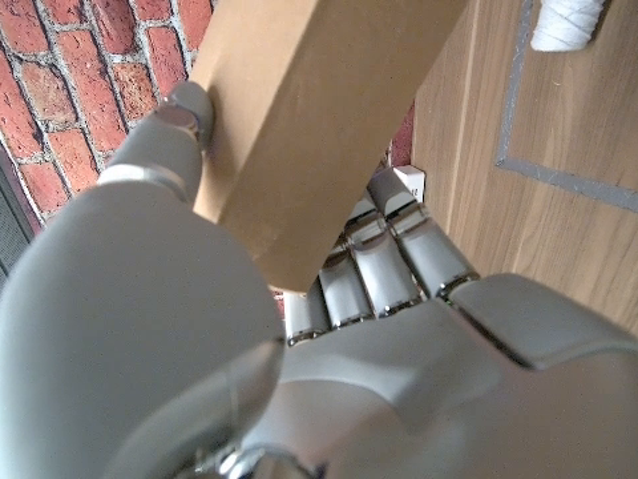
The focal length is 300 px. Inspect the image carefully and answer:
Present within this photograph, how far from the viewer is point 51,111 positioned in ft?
1.688

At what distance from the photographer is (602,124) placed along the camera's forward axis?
1.081 ft

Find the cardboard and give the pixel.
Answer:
[317,121]

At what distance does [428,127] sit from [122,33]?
59.7 cm

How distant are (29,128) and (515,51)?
790 millimetres

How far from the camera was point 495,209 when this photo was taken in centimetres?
49.1

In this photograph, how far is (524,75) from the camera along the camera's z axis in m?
0.410

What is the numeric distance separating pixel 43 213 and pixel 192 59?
1.313 feet

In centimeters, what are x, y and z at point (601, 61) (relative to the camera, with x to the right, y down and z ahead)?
(29.4, -17.0, 32.3)

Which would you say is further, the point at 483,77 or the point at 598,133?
the point at 483,77

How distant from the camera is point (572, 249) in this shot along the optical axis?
0.379m

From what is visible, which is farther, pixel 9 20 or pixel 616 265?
pixel 9 20

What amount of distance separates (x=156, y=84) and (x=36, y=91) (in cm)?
19.2

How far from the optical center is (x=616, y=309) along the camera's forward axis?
34.0 centimetres

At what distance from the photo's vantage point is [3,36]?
0.468 m

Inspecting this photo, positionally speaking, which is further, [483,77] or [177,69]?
[177,69]

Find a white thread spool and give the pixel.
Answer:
(568,23)

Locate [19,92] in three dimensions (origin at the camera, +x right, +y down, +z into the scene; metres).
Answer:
(-0.513, -0.230, 0.495)

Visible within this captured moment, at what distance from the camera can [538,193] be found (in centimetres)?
41.4
